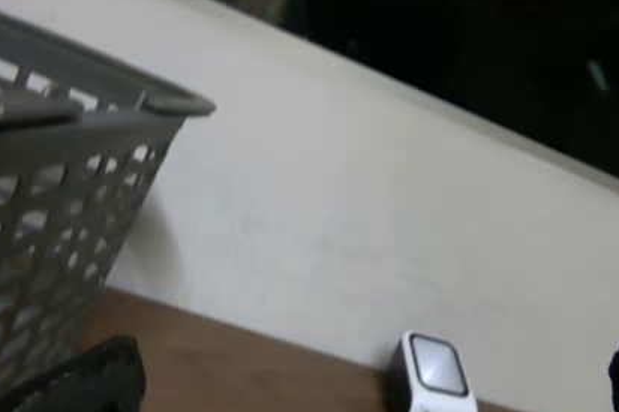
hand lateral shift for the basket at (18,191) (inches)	left: 5.9
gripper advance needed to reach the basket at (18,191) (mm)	113
